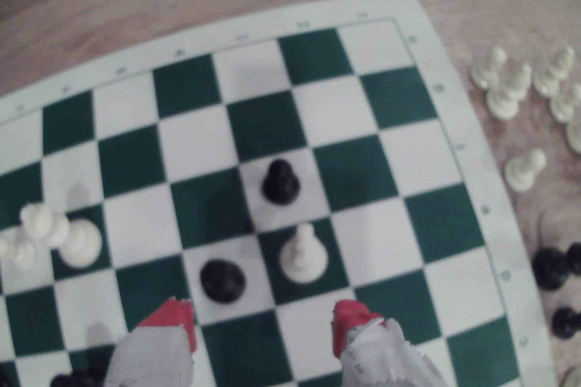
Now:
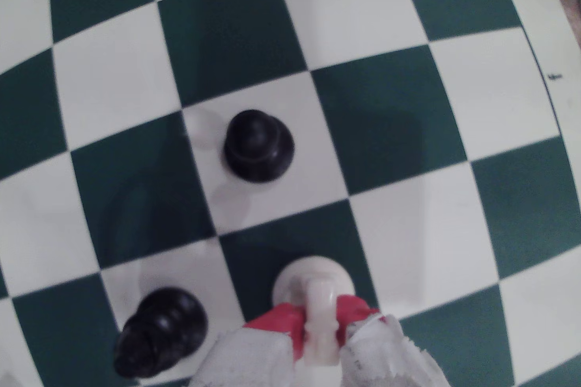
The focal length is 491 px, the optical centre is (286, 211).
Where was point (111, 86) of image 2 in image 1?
[196, 149]
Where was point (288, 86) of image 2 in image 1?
[298, 155]
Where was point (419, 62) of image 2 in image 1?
[371, 143]
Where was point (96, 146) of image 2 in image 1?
[187, 182]
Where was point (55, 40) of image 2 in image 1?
[160, 119]
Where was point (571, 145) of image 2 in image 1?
[471, 187]
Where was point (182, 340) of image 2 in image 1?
[234, 280]
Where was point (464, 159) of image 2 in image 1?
[398, 195]
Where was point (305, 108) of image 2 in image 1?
[307, 167]
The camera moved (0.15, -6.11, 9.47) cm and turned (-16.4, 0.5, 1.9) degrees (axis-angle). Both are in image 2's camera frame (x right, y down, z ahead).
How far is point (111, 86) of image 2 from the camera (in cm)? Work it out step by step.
In image 1: (196, 149)
Lens distortion: too large to triangulate
Depth ≈ 12.9 cm
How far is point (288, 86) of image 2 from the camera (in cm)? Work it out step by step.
In image 1: (298, 155)
Lens distortion: small
Without the rotation = (298, 155) rotated by (16.4, -0.5, -1.9) degrees = (290, 3)
Shift in y = 3 - 86 = -83 px
Pixels from centre = 3 - 211 = -208 px
Depth = (focal length · move down - pixels from centre · move ahead) / shift = (491 · (-6.11) - (-208) · 9.47) / (-83) = (-3000.01 - (-1969.76)) / (-83) = -1030.25 / (-83) = 12.4 cm
